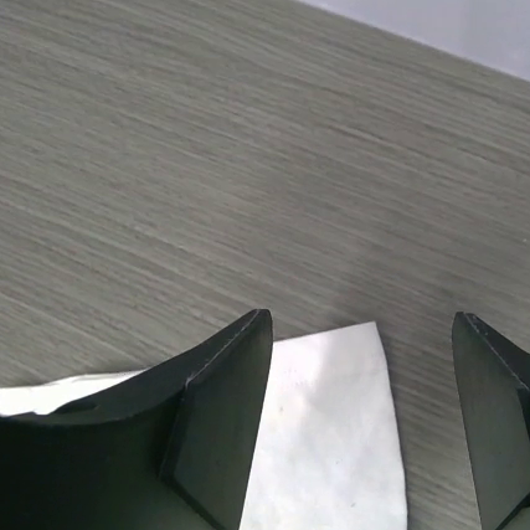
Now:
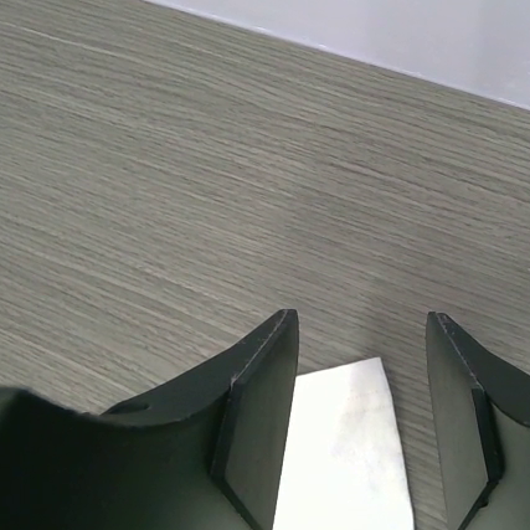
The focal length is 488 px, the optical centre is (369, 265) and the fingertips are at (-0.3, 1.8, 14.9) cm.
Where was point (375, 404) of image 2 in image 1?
[369, 367]
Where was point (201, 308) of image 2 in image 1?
[194, 268]
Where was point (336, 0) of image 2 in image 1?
out of view
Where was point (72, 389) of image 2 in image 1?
[56, 347]
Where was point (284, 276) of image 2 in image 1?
[281, 238]
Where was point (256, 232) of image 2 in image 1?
[251, 193]
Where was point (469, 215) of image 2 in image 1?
[468, 184]
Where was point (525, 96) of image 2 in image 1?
[528, 67]
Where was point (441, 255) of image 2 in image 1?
[438, 223]
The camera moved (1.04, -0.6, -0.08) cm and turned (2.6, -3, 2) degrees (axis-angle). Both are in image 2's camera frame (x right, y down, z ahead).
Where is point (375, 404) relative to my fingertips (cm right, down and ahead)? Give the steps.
Match in image 1: (369, 367)
Lens distortion: small
With the camera's turn undone = (369, 367) rotated by (-2.6, 3, -2) degrees = (399, 390)
Parallax in x = 399 - 375 = 24 px
Pixels from centre = 399 - 369 = 30 px
Depth = (focal length * move right - pixels from centre * move ahead) / parallax = (488 * 1.04 - 30 * (-0.08)) / 24 = (507.52 - (-2.4)) / 24 = 509.92 / 24 = 21.2 cm
Right of the camera = (x - centre x) * depth / focal length = (375 - 369) * 21.2 / 488 = 0.3 cm
Down from the camera = (y - centre y) * depth / focal length = (404 - 265) * 21.2 / 488 = 6.0 cm
Offset = (right, down, depth) - fingertips = (0.3, 6.0, 21.2) - (-0.3, 1.8, 14.9) = (0.6, 4.2, 6.3) cm
Would closing now pinch that exact spot? no
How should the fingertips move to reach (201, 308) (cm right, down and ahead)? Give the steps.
Match in image 1: (194, 268)
Lens distortion: small
With the camera's turn undone = (194, 268) rotated by (-2.6, 3, -2) degrees = (223, 296)
Parallax in x = 223 - 201 = 22 px
Pixels from centre = 223 - 369 = -146 px
Depth = (focal length * move right - pixels from centre * move ahead) / parallax = (488 * 1.04 - (-146) * (-0.08)) / 22 = (507.52 - 11.68) / 22 = 495.84 / 22 = 22.5 cm
Right of the camera = (x - centre x) * depth / focal length = (201 - 369) * 22.5 / 488 = -7.7 cm
Down from the camera = (y - centre y) * depth / focal length = (308 - 265) * 22.5 / 488 = 2.0 cm
Offset = (right, down, depth) - fingertips = (-7.7, 2.0, 22.5) - (-0.3, 1.8, 14.9) = (-7.4, 0.2, 7.6) cm
Would closing now pinch that exact spot? no
